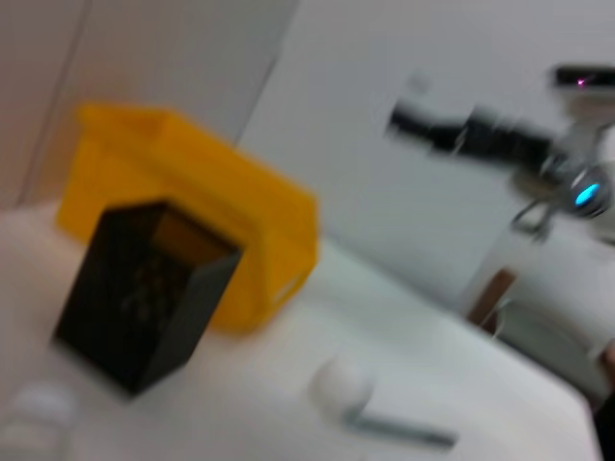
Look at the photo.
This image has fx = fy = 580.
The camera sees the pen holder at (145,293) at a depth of 35.9 centimeters.
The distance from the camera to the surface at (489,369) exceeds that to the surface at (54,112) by 21.6 centimeters.
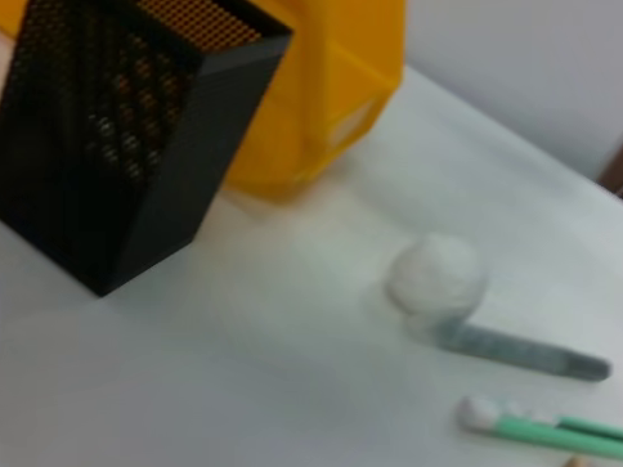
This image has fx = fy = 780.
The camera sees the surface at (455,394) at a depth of 36.9 centimeters.
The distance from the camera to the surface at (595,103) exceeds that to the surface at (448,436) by 41.3 centimeters.
